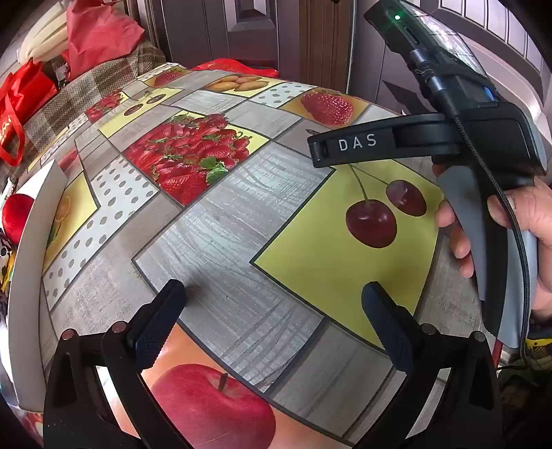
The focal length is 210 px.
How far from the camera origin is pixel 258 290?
0.111m

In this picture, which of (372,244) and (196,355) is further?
(372,244)

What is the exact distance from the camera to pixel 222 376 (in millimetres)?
85

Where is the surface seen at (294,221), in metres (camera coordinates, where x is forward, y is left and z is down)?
(0.136, -0.014, -0.003)

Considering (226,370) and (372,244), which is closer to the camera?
(226,370)

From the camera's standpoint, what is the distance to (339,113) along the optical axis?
0.698 ft

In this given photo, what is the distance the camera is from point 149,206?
14.9 cm

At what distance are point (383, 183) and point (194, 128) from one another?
0.663 feet

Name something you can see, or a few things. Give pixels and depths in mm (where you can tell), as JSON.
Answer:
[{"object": "fruit-print tablecloth", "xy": [241, 221], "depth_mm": 138}, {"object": "box", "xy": [33, 262]}]

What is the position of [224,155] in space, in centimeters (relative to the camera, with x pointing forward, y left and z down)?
(17.8, 4.3, -6.3)

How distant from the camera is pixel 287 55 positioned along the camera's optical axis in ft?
1.527

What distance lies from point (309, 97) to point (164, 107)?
216 mm

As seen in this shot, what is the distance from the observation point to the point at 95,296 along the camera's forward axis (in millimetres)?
106

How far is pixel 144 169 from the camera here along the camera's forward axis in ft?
0.581

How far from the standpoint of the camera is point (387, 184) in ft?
0.501

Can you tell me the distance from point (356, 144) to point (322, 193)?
56mm

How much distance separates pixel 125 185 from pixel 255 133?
139mm

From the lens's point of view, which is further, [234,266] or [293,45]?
[293,45]
